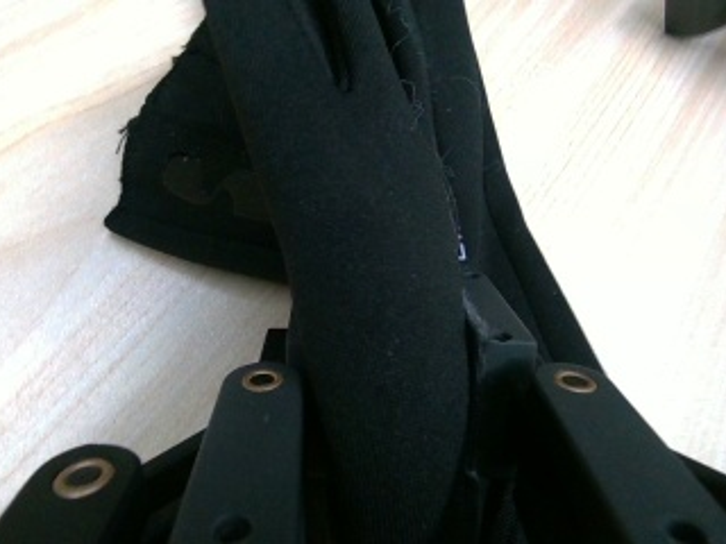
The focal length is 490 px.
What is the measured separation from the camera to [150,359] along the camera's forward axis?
105 millimetres

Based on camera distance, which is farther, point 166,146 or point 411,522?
point 166,146

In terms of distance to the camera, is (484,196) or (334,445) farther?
(484,196)

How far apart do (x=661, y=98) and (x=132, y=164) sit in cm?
17.3

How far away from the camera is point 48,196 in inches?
4.43

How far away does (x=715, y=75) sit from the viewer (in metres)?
0.19

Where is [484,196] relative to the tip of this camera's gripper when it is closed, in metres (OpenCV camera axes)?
(0.026, -0.027, 0.013)

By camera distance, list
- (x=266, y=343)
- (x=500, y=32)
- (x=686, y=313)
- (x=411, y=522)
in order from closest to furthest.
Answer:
(x=411, y=522), (x=266, y=343), (x=686, y=313), (x=500, y=32)

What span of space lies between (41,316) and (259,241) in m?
0.05

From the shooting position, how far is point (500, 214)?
12.4 centimetres

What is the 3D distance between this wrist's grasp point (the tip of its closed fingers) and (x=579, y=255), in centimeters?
6.4

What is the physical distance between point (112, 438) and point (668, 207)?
166 mm

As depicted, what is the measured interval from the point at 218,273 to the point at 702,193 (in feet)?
0.50

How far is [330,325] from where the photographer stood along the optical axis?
0.07 metres

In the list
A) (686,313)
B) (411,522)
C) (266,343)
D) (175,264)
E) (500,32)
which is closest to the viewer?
(411,522)

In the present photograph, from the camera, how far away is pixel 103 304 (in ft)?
0.35

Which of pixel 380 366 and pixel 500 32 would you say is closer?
pixel 380 366

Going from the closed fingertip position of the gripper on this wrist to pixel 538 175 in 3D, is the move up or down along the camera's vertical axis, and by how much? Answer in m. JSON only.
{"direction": "up", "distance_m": 0.036}

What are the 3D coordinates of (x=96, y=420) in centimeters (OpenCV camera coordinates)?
(-5.5, 3.0, 9.8)

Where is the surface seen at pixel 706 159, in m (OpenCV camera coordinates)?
(0.115, -0.038, 0.168)

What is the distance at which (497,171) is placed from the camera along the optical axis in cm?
14.2

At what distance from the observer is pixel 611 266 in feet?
0.47

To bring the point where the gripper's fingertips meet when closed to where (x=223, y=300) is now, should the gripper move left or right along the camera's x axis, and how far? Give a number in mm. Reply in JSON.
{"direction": "left", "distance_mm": 38}

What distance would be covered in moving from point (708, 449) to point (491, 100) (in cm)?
11.4

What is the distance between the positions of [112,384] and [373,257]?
0.07 m

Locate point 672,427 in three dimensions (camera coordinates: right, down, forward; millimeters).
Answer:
(80, 40, 129)

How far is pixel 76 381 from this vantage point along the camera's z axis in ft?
0.33
